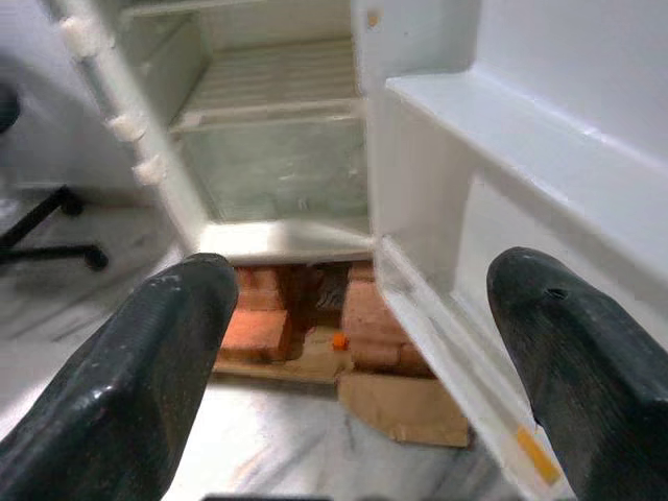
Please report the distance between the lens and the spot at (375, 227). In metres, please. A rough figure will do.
0.58 m
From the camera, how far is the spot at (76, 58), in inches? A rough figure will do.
19 in
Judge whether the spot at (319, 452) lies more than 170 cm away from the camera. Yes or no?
no
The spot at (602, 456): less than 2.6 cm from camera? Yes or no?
no
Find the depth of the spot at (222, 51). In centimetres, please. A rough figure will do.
82 cm
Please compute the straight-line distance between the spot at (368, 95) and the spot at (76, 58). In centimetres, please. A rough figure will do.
35 cm
